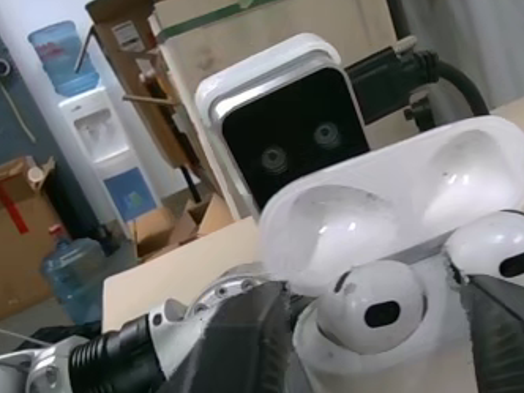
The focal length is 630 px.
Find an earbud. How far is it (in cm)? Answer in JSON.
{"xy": [373, 310], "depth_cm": 11.3}
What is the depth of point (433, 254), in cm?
12.2
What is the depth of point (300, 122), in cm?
17.6
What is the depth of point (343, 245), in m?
0.125
